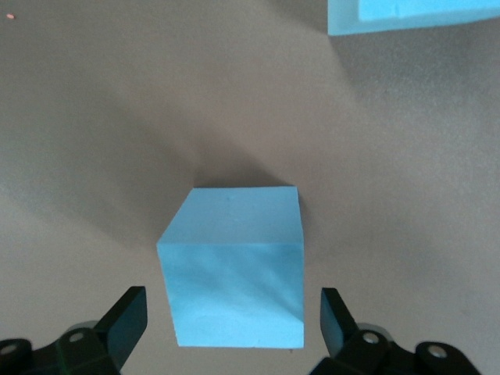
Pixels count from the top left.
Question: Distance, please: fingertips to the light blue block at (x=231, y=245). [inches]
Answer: The light blue block at (x=231, y=245) is 2.4 in away.

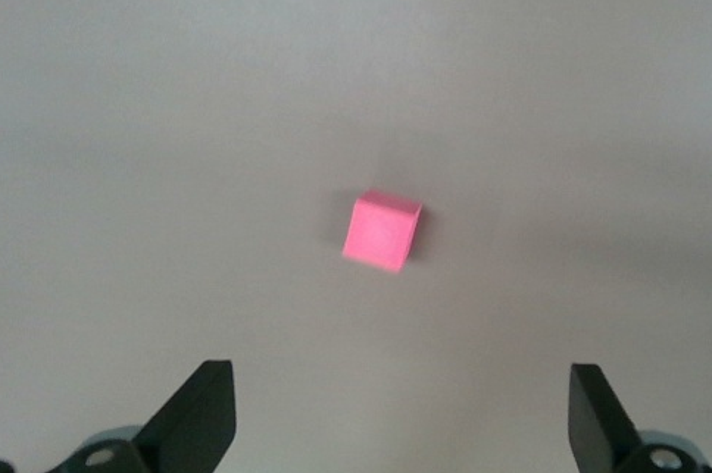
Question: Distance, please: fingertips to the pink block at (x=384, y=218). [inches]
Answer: The pink block at (x=384, y=218) is 16.3 in away.

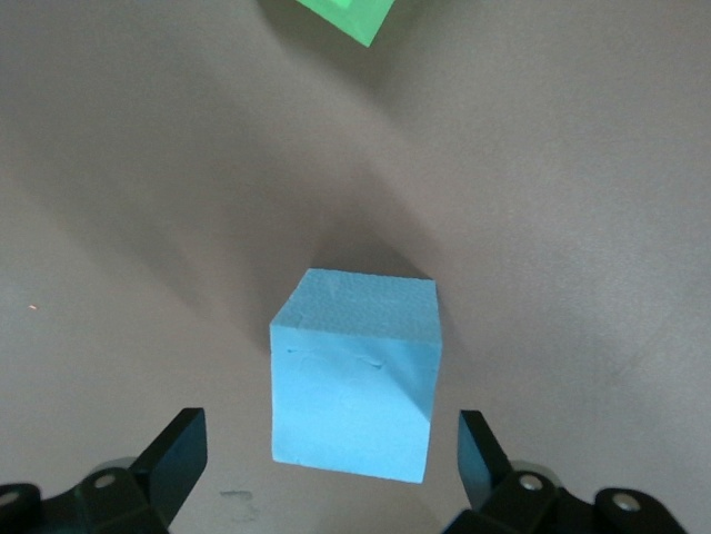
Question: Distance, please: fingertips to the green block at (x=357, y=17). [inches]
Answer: The green block at (x=357, y=17) is 5.6 in away.

